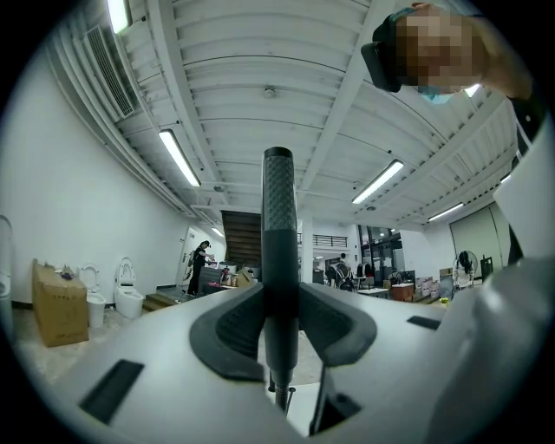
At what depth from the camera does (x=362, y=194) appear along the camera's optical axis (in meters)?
2.004

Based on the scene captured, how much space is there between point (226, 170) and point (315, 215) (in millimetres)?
2326

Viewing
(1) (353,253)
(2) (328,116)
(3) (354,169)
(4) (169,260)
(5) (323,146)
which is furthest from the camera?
(1) (353,253)

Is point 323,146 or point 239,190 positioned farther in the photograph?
point 239,190

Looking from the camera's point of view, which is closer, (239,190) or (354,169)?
(354,169)

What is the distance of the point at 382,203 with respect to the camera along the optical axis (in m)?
2.442

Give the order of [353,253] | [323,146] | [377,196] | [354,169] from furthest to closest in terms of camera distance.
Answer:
[353,253] → [377,196] → [354,169] → [323,146]

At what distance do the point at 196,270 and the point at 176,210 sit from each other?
172.1 centimetres

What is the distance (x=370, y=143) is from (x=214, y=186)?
2.502 meters

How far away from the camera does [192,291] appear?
272.9 centimetres

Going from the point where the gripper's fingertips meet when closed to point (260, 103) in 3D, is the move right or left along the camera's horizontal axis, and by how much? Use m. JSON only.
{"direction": "left", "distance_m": 0.193}

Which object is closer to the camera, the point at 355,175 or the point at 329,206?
the point at 355,175

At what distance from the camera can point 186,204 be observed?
10.207 ft

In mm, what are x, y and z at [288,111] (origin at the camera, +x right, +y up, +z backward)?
(118, 1230, -1205)

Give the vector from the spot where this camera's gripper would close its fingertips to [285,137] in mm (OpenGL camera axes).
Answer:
(96, 1153, -1428)

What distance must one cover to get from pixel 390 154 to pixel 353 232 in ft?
15.093

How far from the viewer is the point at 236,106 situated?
1.147m

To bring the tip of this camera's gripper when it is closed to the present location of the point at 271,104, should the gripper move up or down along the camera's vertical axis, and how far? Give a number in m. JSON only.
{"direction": "up", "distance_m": 1.319}

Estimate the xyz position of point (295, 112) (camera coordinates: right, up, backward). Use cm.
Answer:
(19.6, 122.4, -120.9)

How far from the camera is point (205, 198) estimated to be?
3.148 meters

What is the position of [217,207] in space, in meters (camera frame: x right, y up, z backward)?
(-1.507, 0.343, -3.082)

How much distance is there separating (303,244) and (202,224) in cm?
372.8

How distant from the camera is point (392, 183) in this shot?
203.3cm

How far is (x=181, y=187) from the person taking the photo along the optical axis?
8.882 feet

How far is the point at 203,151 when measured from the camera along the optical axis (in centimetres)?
156.5

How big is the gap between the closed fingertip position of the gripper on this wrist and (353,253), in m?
6.296

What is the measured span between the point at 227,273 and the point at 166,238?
6.201 ft
